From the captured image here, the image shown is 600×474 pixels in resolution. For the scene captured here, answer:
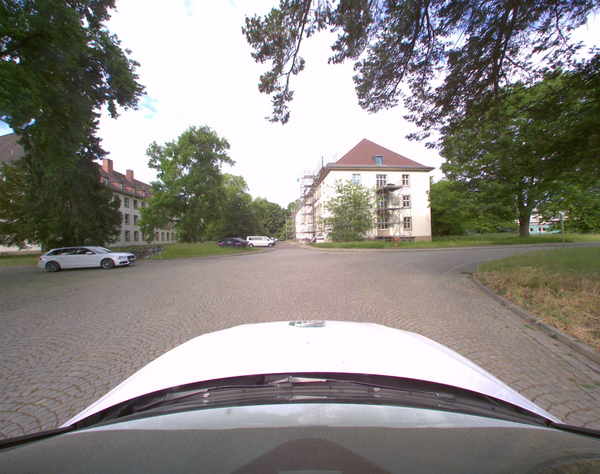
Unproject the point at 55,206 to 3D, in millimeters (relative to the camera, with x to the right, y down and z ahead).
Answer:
(-26158, -3061, 23621)

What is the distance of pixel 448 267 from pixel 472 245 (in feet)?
55.0

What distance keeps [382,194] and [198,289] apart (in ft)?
99.4

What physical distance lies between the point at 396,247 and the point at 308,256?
437 inches

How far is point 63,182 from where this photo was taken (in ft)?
70.8

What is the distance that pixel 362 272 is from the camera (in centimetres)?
950

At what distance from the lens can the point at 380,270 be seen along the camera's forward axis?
386 inches

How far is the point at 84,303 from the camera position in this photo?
5956 millimetres

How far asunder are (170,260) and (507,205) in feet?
118

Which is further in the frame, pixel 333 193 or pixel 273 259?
pixel 333 193

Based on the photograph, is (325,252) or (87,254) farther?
(325,252)

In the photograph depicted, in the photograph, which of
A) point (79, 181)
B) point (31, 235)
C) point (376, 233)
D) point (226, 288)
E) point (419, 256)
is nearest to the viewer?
point (226, 288)

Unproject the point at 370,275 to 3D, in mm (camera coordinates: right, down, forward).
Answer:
(2580, 1535, 8715)

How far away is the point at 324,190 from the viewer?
40.8 metres

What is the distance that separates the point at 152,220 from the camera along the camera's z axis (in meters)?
36.3

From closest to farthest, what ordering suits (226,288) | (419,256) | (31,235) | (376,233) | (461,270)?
(226,288), (461,270), (419,256), (31,235), (376,233)

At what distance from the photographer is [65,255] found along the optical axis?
1323cm

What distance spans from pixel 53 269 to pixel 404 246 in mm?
27433

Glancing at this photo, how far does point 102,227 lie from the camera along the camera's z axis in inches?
973

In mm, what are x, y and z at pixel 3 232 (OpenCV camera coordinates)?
(-27782, -264, 20745)

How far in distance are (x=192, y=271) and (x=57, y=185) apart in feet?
71.4

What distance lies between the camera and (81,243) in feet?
78.3

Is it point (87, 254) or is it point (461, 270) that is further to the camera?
point (87, 254)
